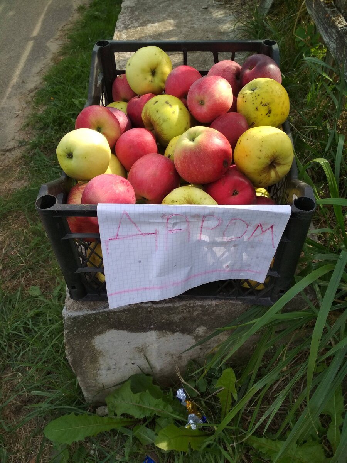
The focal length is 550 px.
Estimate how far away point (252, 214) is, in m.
0.573
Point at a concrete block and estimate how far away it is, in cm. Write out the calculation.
Position in the image: (144, 338)
Endpoints: (66, 352), (301, 306)
Apparent size = √((301 − 66)² + (352 − 306)²) = 239 px
Actual size ≈ 31.1 cm
Distance = focal length × actual size ÷ apparent size = 550 × 31.1 ÷ 239 = 71.6 cm
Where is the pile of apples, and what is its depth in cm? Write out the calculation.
Position in the image: (180, 136)
Endpoints: (60, 164), (287, 112)
Apparent size = √((287 − 60)² + (164 − 112)²) = 233 px
Actual size ≈ 30.5 cm
Distance = focal length × actual size ÷ apparent size = 550 × 30.5 ÷ 233 = 72.0 cm
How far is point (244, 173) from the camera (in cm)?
69.1
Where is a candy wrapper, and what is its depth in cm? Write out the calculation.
Position in the image: (190, 410)
Endpoints: (178, 389), (197, 424)
Apparent size = √((197 − 178)² + (424 − 389)²) = 40 px
Actual size ≈ 5.3 cm
Distance = focal length × actual size ÷ apparent size = 550 × 5.3 ÷ 40 = 72.9 cm
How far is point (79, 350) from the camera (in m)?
0.708
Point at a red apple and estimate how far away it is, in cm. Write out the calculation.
Position in the image: (202, 155)
Endpoints: (179, 174), (224, 136)
Apparent size = √((224 − 179)² + (174 − 136)²) = 59 px
Actual size ≈ 7.2 cm
Distance = focal length × actual size ÷ apparent size = 550 × 7.2 ÷ 59 = 67.1 cm
